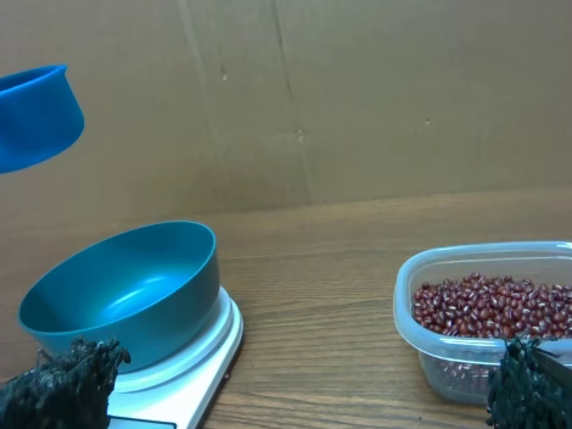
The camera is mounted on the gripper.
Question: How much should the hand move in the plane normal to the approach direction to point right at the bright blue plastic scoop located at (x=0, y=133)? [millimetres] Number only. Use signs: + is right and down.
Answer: -184, -20

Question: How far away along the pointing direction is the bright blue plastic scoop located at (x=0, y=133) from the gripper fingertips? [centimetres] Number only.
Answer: 15.8

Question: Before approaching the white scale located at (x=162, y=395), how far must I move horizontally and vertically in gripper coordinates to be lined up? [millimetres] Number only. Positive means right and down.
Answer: -117, 184

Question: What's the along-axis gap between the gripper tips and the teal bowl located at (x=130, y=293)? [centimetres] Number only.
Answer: 26.8

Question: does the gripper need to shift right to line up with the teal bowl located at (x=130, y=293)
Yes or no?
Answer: No.

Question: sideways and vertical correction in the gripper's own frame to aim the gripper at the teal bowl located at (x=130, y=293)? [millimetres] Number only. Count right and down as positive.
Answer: -188, 171

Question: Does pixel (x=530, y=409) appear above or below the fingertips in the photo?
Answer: Below.

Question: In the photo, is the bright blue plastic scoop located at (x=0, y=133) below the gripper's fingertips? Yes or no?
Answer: No.

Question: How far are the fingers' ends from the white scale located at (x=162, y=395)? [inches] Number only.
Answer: 10.4

